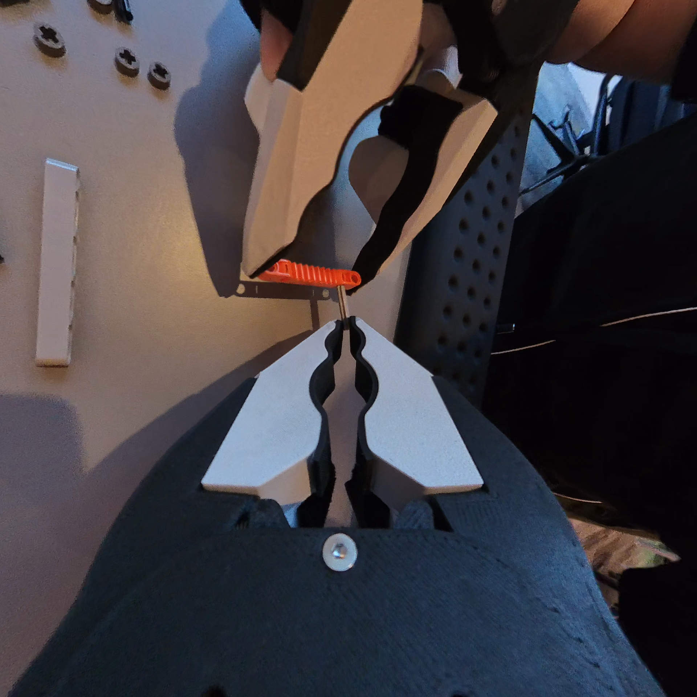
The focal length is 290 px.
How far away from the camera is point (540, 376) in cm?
26.6

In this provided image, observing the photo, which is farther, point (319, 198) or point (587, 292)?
point (587, 292)

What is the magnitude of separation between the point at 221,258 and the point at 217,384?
6.0 cm

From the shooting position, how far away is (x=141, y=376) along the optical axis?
0.123 metres

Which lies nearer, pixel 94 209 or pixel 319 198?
pixel 94 209

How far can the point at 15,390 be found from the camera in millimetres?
102

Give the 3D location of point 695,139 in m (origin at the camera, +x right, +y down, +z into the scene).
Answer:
(0.249, -0.150, 0.210)

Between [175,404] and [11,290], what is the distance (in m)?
0.067

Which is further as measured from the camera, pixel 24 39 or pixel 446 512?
pixel 24 39

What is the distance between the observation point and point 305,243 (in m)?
0.163

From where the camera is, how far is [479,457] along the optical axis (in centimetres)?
7.0

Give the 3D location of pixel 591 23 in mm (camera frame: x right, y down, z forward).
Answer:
(184, -247, 222)

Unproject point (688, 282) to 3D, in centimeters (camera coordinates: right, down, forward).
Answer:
(22.5, -4.3, 19.4)

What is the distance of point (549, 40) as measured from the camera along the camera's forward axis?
0.107 meters

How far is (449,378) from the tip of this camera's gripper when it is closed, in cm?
10.2

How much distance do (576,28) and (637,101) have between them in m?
1.722

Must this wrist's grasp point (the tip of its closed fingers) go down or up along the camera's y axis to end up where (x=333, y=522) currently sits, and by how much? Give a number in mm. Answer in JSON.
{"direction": "down", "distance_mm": 126}

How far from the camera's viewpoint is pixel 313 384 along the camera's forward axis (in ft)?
0.306

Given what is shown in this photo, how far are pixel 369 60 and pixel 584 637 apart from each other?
133 millimetres

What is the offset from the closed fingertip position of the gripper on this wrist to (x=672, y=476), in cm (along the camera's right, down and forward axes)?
(22.2, 10.2, 4.7)

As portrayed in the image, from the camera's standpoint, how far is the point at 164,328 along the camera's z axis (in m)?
0.127

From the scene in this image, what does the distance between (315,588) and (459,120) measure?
15.1cm

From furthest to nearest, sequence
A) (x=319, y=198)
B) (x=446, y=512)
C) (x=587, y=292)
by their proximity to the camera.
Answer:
(x=587, y=292), (x=319, y=198), (x=446, y=512)

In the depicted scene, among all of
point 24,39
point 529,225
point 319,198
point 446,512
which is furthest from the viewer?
point 529,225

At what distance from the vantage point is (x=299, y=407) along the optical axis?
0.084 meters

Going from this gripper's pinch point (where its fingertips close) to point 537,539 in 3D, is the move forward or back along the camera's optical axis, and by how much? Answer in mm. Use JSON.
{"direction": "back", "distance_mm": 98}

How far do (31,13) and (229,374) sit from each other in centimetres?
14.2
